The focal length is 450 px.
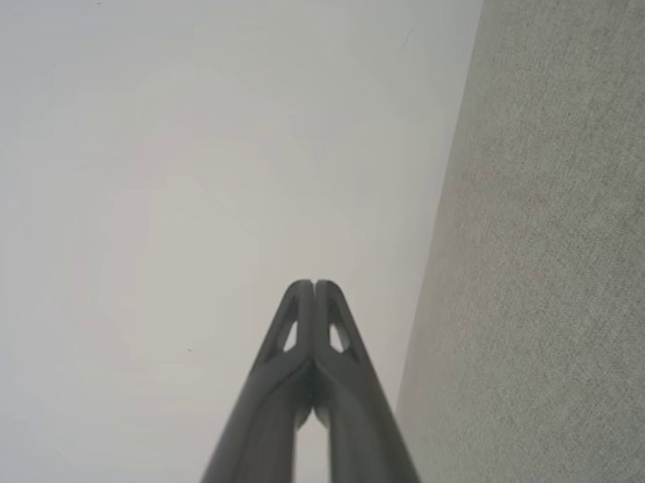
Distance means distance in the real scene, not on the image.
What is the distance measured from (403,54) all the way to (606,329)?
428mm

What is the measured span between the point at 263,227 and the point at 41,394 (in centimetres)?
44.1

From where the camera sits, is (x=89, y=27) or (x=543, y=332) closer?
(x=543, y=332)

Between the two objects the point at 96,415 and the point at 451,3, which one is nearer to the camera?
the point at 451,3

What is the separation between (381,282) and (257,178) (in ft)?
0.785

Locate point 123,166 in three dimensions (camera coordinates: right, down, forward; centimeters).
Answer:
(-23.9, -9.0, 53.1)

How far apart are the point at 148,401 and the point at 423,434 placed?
45.0 centimetres

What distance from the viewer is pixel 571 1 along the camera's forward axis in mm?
205

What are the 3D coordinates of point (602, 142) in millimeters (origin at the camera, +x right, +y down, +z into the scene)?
(114, -40, 183)

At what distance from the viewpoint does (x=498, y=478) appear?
27.8 centimetres

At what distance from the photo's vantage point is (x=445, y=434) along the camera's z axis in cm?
37.0

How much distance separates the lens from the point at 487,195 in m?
0.295

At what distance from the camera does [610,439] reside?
0.182 meters

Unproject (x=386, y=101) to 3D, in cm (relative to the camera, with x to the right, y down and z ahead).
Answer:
(8.0, -17.2, 55.3)

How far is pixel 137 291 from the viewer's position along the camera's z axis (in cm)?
61.0

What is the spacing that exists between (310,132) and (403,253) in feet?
0.729

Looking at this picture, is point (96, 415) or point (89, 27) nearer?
point (89, 27)

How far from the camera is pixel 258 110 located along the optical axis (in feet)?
1.743

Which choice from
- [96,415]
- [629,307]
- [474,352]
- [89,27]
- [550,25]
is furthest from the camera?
[96,415]

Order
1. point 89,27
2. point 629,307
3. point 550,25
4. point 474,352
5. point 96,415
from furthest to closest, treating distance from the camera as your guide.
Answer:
point 96,415 → point 89,27 → point 474,352 → point 550,25 → point 629,307

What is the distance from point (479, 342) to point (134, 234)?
1.449 ft

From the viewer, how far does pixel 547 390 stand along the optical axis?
22.5 cm

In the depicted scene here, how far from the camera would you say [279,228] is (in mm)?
588
